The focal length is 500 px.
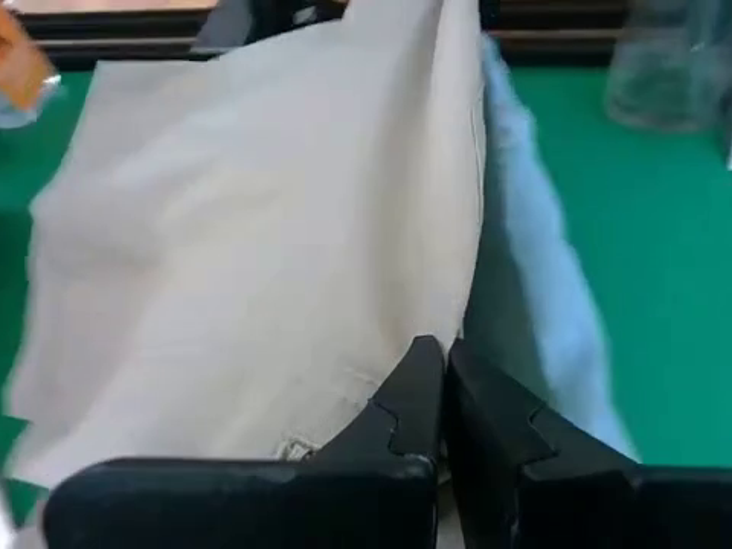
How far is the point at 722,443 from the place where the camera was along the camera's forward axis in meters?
0.25

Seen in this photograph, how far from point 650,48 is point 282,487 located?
0.45 m

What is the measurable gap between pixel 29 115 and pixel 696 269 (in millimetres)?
572

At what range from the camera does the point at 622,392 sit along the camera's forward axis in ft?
0.89

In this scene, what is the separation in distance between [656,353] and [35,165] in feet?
1.67

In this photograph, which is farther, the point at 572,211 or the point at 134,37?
the point at 134,37

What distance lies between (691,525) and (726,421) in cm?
28.5

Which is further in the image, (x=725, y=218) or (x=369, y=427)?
(x=725, y=218)

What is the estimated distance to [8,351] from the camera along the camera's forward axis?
1.137 ft

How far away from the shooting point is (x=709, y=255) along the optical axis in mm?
306

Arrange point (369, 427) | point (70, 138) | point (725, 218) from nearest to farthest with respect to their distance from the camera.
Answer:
point (369, 427) < point (725, 218) < point (70, 138)

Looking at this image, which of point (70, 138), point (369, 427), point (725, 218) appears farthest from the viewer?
point (70, 138)

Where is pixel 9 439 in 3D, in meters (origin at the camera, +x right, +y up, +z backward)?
(-0.222, -0.103, -0.312)

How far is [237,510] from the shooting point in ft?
0.12

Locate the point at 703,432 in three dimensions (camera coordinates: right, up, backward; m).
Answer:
(0.180, -0.084, -0.254)

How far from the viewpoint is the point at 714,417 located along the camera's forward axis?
0.26m

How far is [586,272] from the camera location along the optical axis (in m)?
0.31

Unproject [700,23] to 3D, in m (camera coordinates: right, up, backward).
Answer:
(0.241, 0.181, -0.346)

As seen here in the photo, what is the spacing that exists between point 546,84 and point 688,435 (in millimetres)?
290

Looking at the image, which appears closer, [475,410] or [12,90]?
[475,410]

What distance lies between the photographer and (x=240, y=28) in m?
0.47

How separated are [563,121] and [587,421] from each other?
9.63 inches

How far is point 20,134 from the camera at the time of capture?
471 mm
